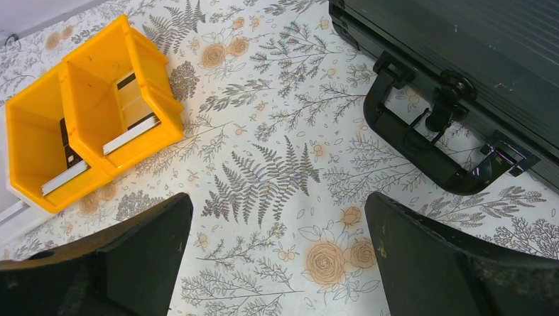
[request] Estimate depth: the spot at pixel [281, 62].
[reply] 39.3 cm.
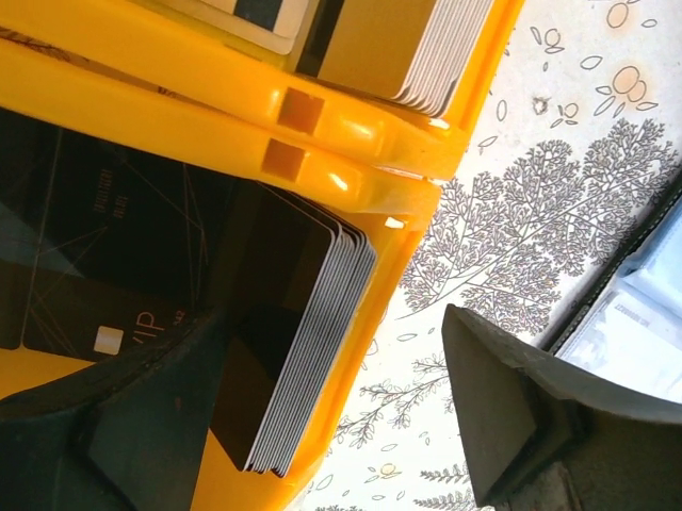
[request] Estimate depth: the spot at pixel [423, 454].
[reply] 22.9 cm.
